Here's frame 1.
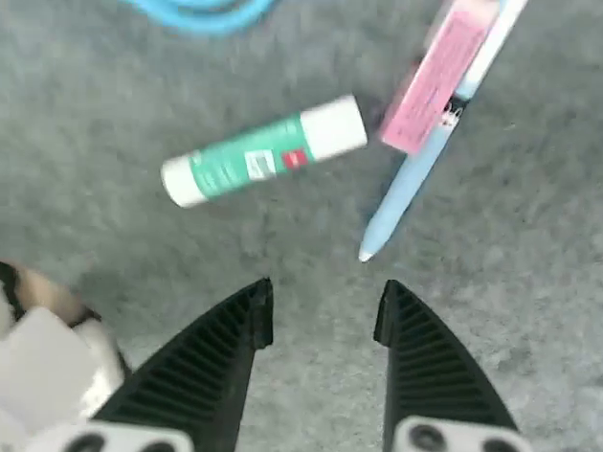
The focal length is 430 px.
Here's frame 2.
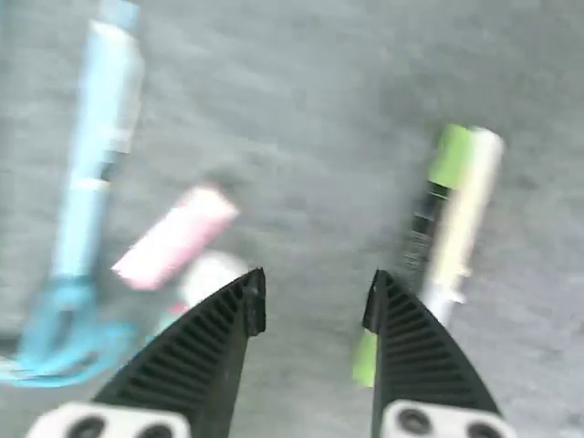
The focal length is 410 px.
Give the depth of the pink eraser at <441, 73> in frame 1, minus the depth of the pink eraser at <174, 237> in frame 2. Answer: -1.4 inches
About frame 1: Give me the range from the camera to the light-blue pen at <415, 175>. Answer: 7.1 inches
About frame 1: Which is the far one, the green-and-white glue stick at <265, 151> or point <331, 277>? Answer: point <331, 277>
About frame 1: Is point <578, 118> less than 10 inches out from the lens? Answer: yes
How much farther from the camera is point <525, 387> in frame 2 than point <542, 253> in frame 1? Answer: 1.3 inches
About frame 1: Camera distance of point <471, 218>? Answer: 7.7 inches
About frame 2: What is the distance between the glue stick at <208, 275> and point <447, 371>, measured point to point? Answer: 5.2 inches
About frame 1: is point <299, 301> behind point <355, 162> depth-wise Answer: yes
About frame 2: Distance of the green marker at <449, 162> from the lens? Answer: 7.3 inches
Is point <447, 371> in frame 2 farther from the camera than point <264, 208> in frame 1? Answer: no
